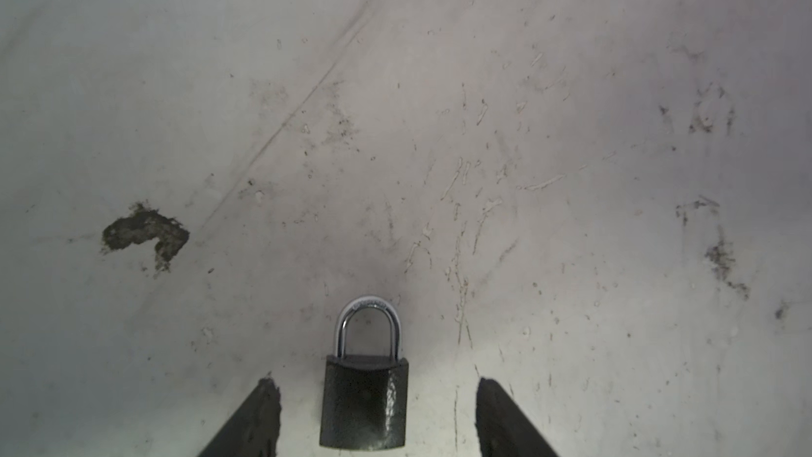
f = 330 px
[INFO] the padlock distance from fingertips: 2.9 centimetres
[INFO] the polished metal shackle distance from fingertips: 4.6 centimetres
